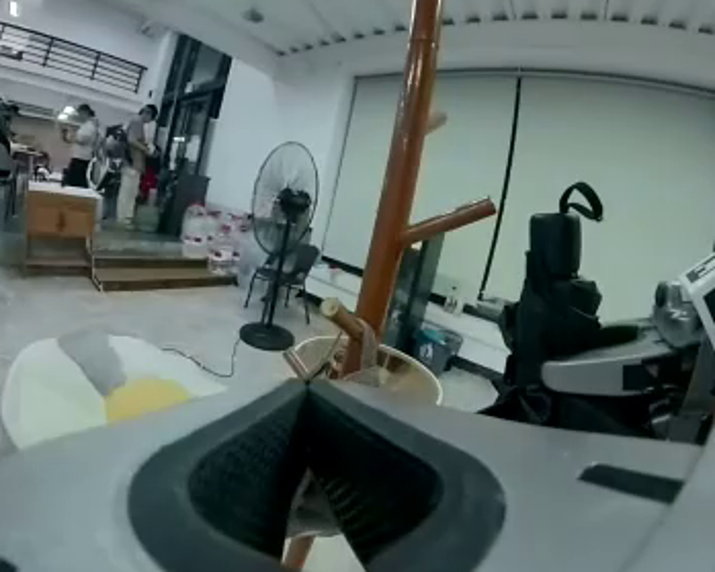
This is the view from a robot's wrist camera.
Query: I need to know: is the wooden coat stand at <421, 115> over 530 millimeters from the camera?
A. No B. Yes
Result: A. No
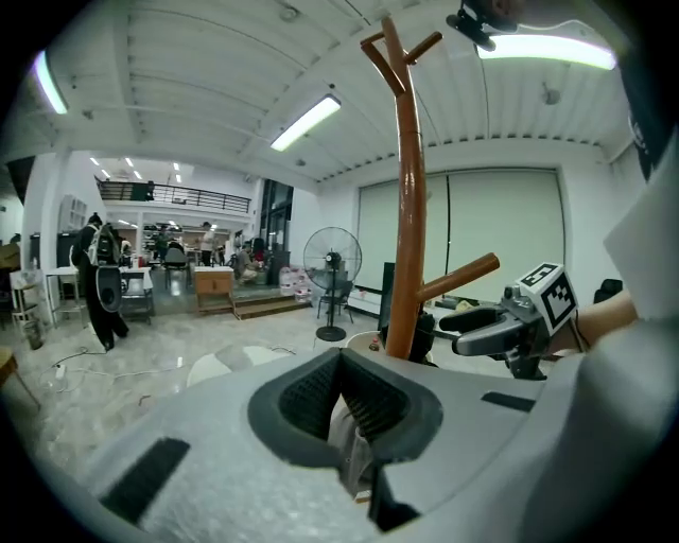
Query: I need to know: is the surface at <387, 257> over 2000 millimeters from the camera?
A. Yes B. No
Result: A. Yes
